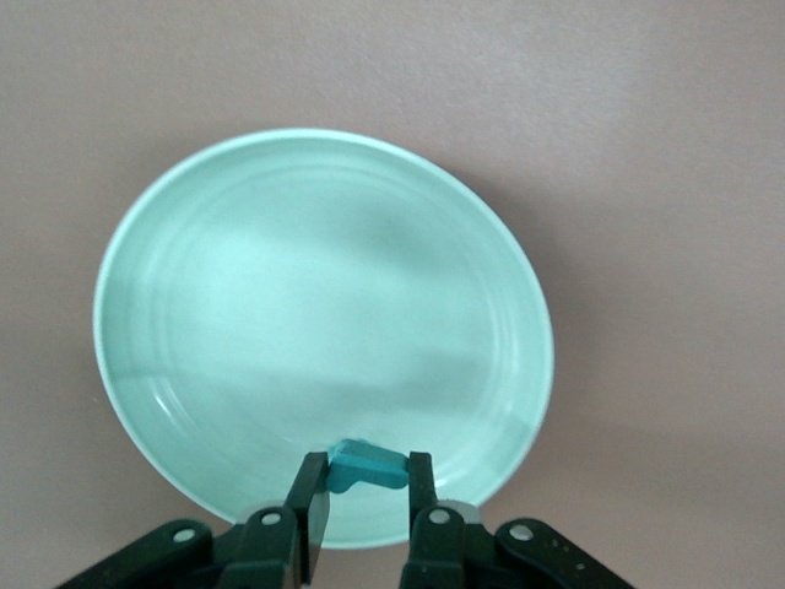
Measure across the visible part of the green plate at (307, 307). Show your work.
Physical size ≈ 19.0 cm
Edges: (95, 337), (546, 305)
Size in the image = √((546 - 95)² + (337 - 305)²) = 452 px
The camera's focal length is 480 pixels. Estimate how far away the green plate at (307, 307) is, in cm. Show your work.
Distance from the camera = focal length · physical size / size in the image = 480 · 19.0 / 452 = 20.2 cm
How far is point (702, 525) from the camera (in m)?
0.25
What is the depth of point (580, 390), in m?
0.23
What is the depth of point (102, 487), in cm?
26.3
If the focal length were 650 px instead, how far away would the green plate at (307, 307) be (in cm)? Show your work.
Distance from the camera = focal length · physical size / size in the image = 650 · 19.0 / 452 = 27.3 cm
